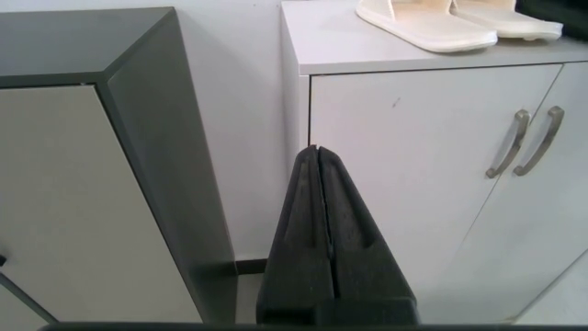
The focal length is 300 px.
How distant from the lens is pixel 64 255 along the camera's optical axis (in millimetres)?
355

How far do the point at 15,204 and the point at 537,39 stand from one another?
498 millimetres

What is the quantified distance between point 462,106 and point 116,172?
314 mm

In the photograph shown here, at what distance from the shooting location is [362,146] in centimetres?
28.4

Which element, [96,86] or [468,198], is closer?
[96,86]

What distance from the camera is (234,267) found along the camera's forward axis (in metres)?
0.878

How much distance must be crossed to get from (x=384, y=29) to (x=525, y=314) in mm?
719

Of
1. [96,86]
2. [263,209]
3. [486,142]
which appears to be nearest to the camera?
[96,86]

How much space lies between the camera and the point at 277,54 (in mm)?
460

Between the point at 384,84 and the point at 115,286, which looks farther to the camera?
the point at 115,286

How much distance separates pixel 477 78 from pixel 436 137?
64mm

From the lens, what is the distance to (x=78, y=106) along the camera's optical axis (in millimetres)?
222

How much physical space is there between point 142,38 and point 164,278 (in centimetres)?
31.7

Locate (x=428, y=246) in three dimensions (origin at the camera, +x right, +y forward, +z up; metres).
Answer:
(0.207, 0.460, -0.118)

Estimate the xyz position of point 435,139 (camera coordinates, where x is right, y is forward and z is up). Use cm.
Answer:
(13.6, 29.0, 2.9)

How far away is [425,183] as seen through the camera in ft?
1.119

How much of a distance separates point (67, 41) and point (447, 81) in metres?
0.337

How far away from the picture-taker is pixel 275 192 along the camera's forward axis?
714mm

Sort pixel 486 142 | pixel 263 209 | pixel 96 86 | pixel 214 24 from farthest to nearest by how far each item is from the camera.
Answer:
pixel 263 209, pixel 214 24, pixel 486 142, pixel 96 86

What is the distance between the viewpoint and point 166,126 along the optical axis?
0.341 m

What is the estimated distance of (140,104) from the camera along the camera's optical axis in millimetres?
272

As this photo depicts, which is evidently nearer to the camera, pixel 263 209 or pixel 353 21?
pixel 353 21

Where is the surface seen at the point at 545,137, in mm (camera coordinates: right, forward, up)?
(242, 286, 31)
